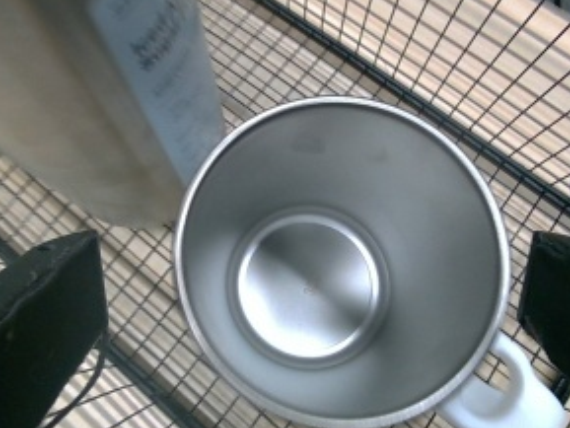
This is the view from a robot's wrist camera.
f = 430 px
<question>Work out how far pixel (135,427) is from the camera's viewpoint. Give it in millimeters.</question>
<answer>201 millimeters</answer>
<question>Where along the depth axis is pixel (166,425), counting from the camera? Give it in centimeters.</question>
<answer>20.2 centimeters</answer>
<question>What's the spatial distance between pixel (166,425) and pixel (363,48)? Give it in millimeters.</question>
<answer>227 millimeters</answer>
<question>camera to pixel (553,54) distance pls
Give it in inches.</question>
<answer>10.0 inches</answer>
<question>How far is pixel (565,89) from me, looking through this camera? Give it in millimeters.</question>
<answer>247 millimeters</answer>
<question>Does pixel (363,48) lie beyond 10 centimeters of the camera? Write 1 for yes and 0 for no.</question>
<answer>1</answer>
